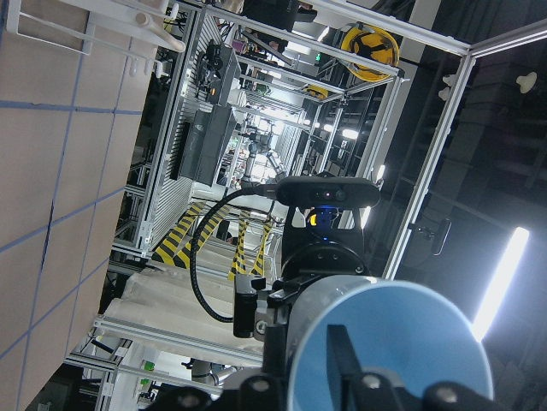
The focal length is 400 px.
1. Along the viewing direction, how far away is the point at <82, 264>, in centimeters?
106 cm or so.
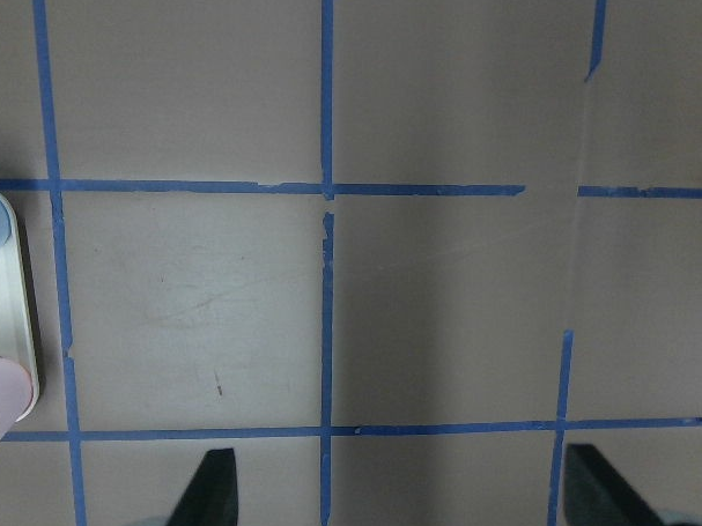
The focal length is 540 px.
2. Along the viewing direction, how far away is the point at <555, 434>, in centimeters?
55 cm or so.
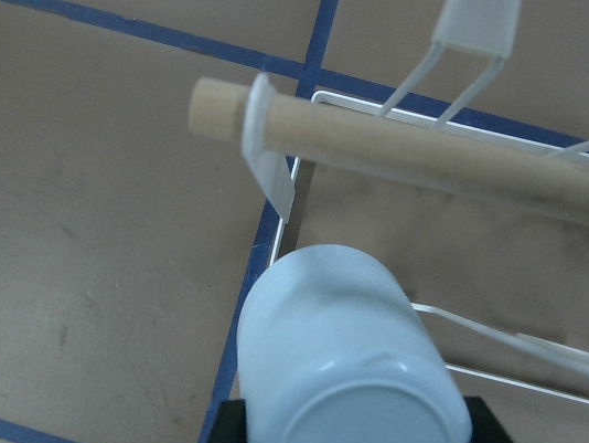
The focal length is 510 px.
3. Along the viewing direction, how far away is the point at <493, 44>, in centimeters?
13 cm or so.
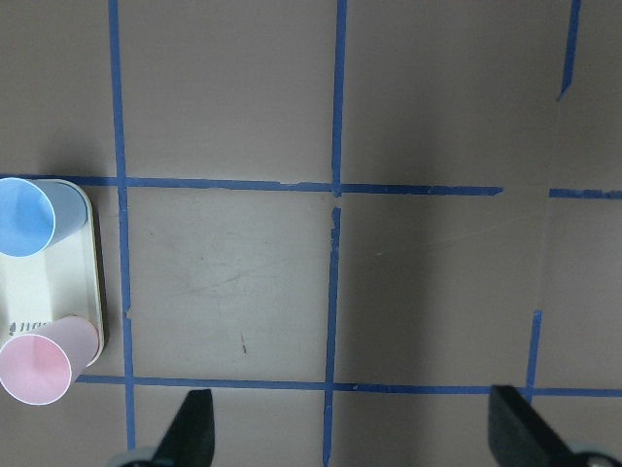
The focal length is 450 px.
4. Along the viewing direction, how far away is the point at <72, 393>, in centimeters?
54 cm or so.
